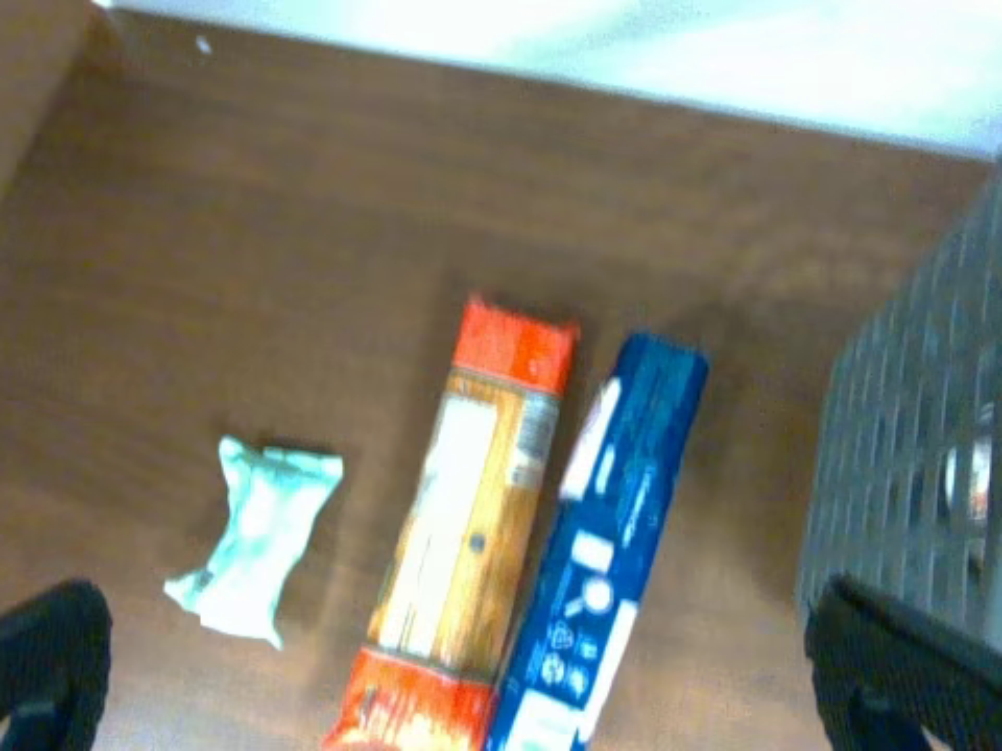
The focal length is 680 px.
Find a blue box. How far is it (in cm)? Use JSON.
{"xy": [616, 489], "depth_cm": 39.2}
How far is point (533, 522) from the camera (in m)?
0.46
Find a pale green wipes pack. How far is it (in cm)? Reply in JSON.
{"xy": [282, 480], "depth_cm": 44.5}
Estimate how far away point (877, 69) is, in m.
0.47
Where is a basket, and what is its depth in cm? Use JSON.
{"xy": [950, 374], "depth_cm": 25.9}
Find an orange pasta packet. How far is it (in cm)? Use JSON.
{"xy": [416, 706], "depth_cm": 39.4}
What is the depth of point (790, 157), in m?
0.53
